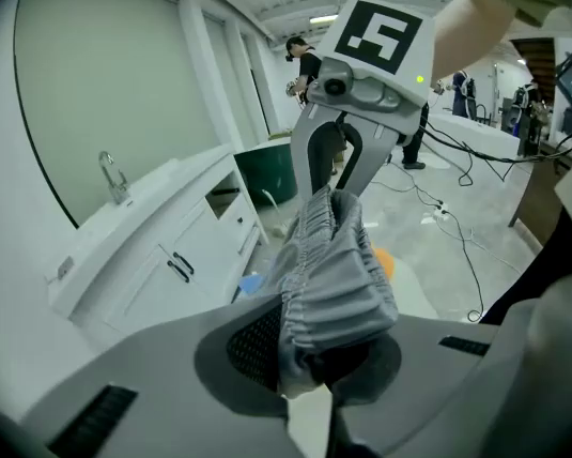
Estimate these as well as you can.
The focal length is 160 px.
Query: Which is nearer in depth, point (306, 149) or point (435, 199)?
A: point (306, 149) B: point (435, 199)
Result: A
Query: Which is nearer in depth, point (199, 241) or point (278, 196)?
A: point (278, 196) B: point (199, 241)
Result: B
Query: Which is nearer in depth, point (284, 194) or point (351, 168)?
A: point (351, 168) B: point (284, 194)
Result: A
Query: How much distance separates the camera from point (391, 189)?
A: 193 cm B: 135 cm
Result: B
